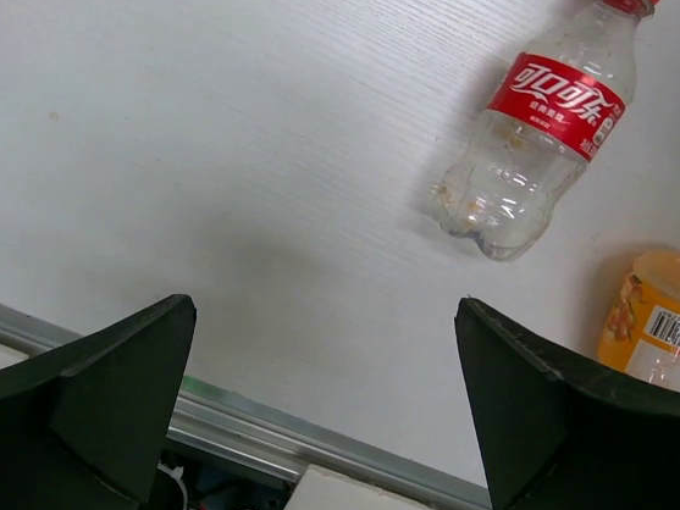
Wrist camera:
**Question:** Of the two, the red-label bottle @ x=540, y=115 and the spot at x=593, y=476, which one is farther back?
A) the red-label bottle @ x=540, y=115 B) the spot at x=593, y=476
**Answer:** A

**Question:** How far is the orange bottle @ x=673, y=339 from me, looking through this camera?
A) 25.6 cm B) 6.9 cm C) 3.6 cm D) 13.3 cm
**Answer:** A

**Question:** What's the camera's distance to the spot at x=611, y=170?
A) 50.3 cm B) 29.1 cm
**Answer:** B

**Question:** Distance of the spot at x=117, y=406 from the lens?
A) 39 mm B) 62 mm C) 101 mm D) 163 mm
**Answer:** C

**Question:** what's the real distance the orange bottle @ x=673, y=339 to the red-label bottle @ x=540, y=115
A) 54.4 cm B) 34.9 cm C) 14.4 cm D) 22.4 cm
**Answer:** C

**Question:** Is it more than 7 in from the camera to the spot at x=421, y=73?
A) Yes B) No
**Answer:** A

